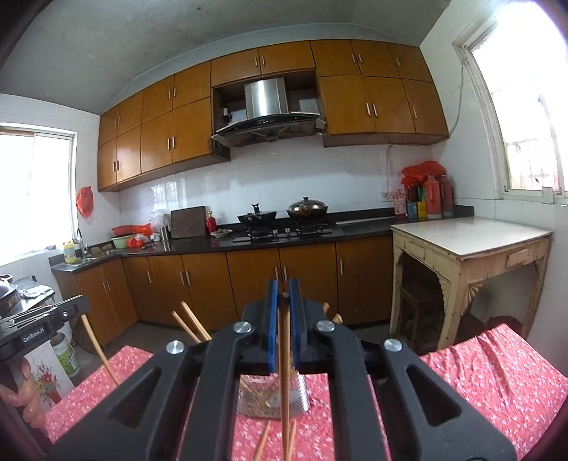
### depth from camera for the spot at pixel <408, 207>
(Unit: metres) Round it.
Roughly 1.67 m

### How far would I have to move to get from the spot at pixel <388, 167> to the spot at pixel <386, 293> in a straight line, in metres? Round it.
Roughly 1.14 m

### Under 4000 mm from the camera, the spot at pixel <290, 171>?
Yes

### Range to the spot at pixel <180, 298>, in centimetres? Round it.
Roughly 160 cm

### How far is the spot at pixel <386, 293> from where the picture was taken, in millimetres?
Roughly 1407 mm

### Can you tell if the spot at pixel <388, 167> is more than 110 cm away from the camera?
Yes

